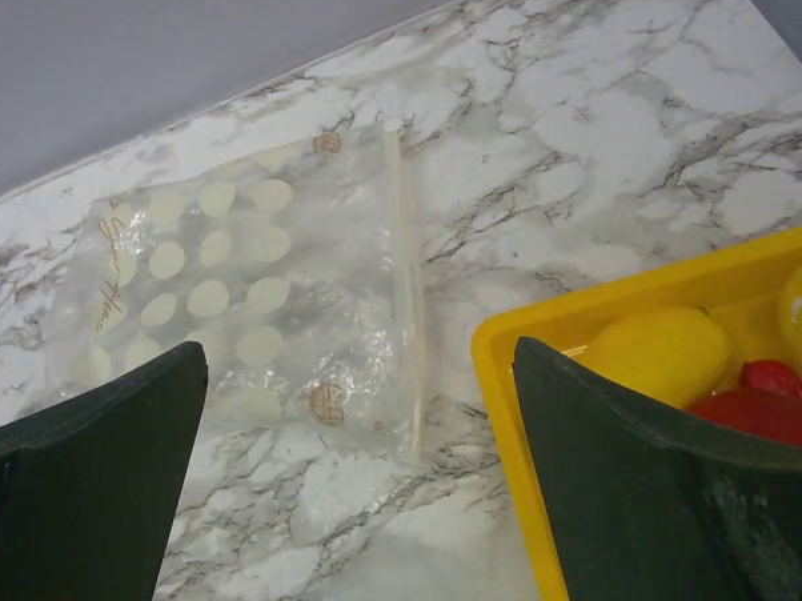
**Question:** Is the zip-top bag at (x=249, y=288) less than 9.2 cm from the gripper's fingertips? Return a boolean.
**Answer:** false

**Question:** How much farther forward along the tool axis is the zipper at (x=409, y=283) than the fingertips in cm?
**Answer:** 16.7

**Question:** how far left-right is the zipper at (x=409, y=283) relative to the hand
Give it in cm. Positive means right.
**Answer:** 3.0

